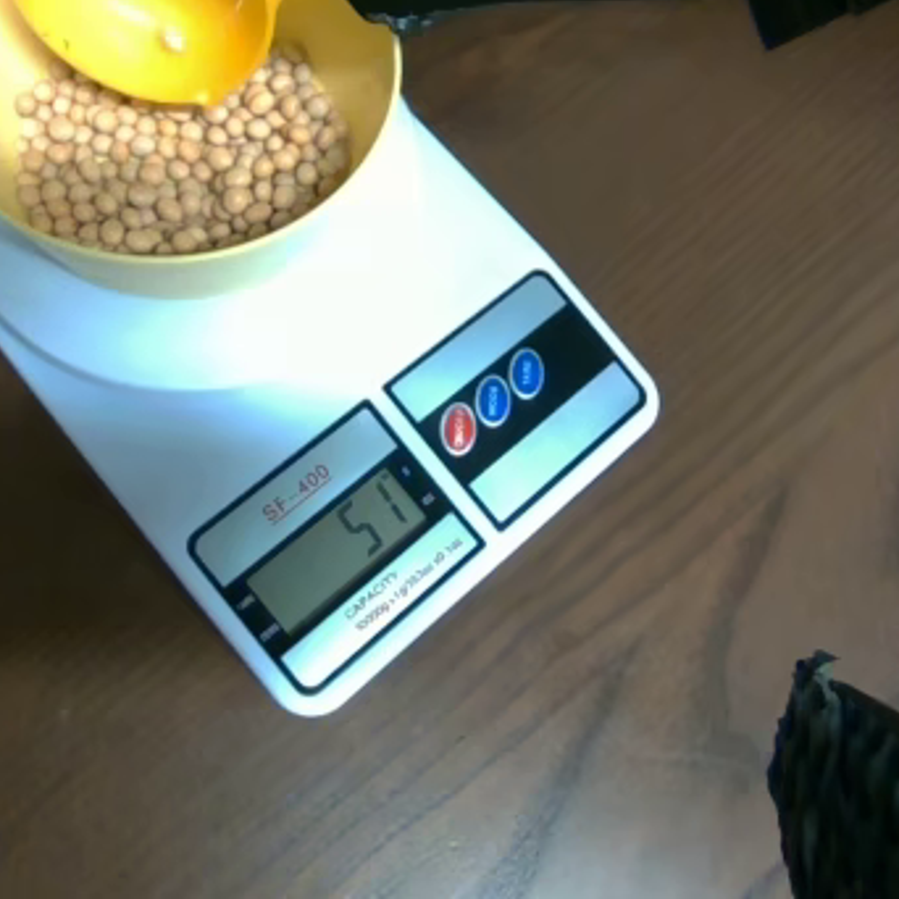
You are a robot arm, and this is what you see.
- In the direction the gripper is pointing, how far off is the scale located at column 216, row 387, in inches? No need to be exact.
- About 6 in, forward only.
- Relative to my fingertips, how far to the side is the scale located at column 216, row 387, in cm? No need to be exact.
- 5 cm left.
